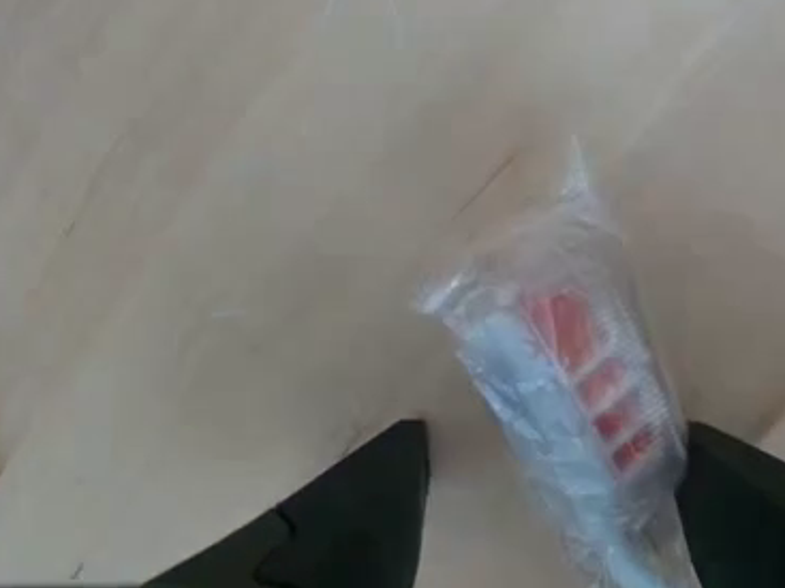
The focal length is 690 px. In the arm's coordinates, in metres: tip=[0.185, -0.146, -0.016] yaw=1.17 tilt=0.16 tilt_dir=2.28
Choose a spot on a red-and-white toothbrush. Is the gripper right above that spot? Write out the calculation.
Red-and-white toothbrush: at (574, 428)
Going straight down, the gripper lands at: (555, 458)
Error right in the image ≈ 0.001 m
Error up in the image ≈ 0.009 m
Image right, in the arm's axes = (cos(yaw), sin(yaw)) = (cos(1.17), sin(1.17)) = (0.390, 0.921)
Image up, in the arm's axes = (-sin(yaw), cos(yaw)) = (-0.921, 0.390)
Move = error right · image right + error up · image up = 0.001 · (0.390, 0.921) + 0.009 · (-0.921, 0.390) = (-0.008, 0.004) m
New position = tip + move = (0.185, -0.146) + (-0.008, 0.004) = (0.177, -0.142) m
Length of the move = √((-0.008)² + 0.004²) = 0.009 m
Lined up (within 0.02 m)? 0.009 < 0.02, so yes
